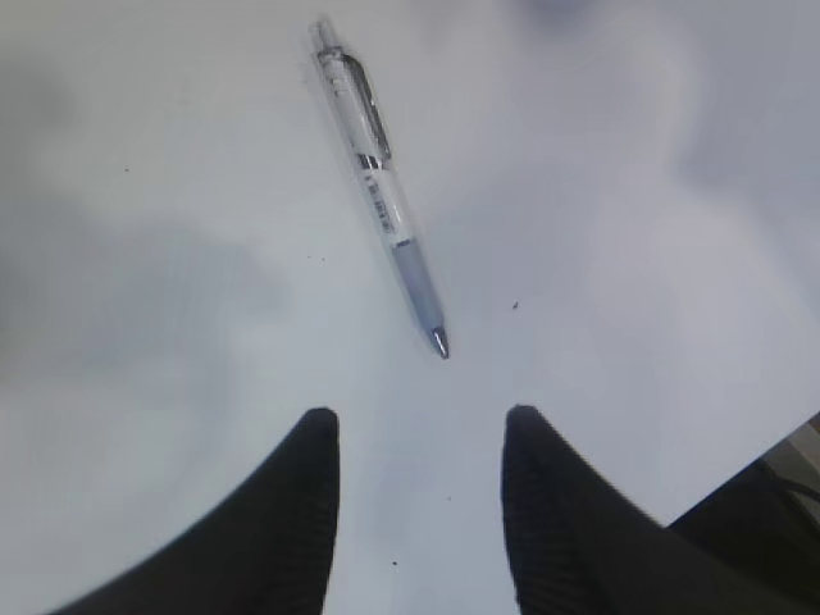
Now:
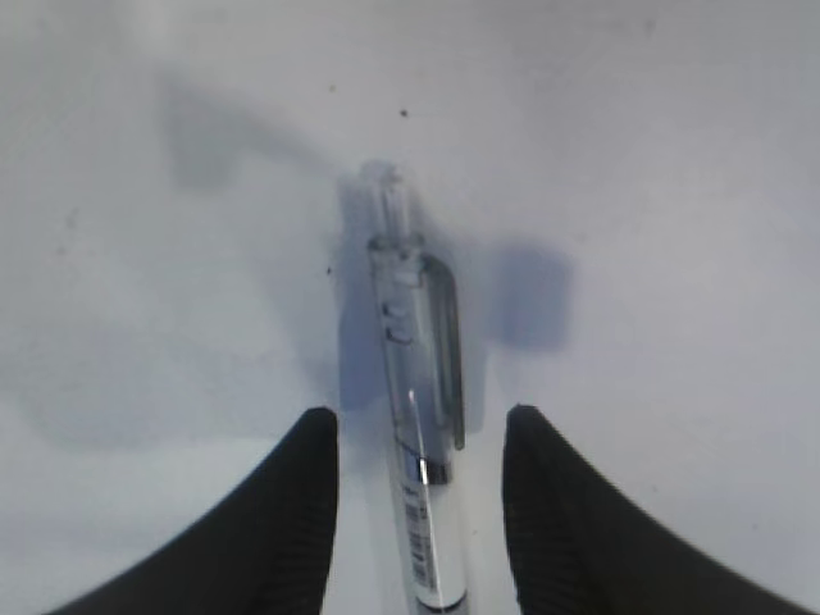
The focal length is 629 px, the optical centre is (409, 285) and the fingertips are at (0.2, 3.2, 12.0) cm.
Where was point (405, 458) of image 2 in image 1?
[361, 161]
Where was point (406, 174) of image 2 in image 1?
[327, 21]
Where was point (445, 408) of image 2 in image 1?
[374, 133]
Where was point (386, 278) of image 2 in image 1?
[328, 67]
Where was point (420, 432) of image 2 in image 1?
[362, 142]
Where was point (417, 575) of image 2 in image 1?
[385, 228]
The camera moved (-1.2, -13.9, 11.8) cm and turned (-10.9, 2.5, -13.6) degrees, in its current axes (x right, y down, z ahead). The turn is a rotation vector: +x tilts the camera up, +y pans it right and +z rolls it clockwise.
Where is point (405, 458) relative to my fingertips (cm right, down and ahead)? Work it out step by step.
Same point in image 1: (361, 161)
Lens distortion: small
Without the rotation = (361, 161) rotated by (10.9, -2.5, 13.6) degrees = (377, 19)
Parallax in y = 19 - 458 = -439 px
Pixels from centre = 19 - 285 = -266 px
Depth = (focal length * move down - pixels from centre * move ahead) / parallax = (629 * (-13.9) - (-266) * 11.8) / (-439) = (-8743.1 - (-3138.8)) / (-439) = -5604.3 / (-439) = 12.8 cm
Right of the camera = (x - centre x) * depth / focal length = (405 - 409) * 12.8 / 629 = -0.1 cm
Down from the camera = (y - centre y) * depth / focal length = (458 - 285) * 12.8 / 629 = 3.5 cm
Offset = (right, down, depth) - fingertips = (-0.1, 3.5, 12.8) - (0.2, 3.2, 12.0) = (-0.3, 0.3, 0.8) cm
Between the fingers? maybe
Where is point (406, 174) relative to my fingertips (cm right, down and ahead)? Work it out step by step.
Same point in image 1: (327, 21)
Lens distortion: small
Without the rotation = (327, 21) rotated by (10.9, -2.5, 13.6) degrees = (376, -152)
Parallax in y = -152 - 174 = -326 px
Pixels from centre = -152 - 285 = -437 px
Depth = (focal length * move down - pixels from centre * move ahead) / parallax = (629 * (-13.9) - (-437) * 11.8) / (-326) = (-8743.1 - (-5156.6)) / (-326) = -3586.5 / (-326) = 11.0 cm
Right of the camera = (x - centre x) * depth / focal length = (406 - 409) * 11.0 / 629 = -0.1 cm
Down from the camera = (y - centre y) * depth / focal length = (174 - 285) * 11.0 / 629 = -1.9 cm
Offset = (right, down, depth) - fingertips = (-0.1, -1.9, 11.0) - (0.2, 3.2, 12.0) = (-0.3, -5.1, -1.0) cm
Between the fingers? no
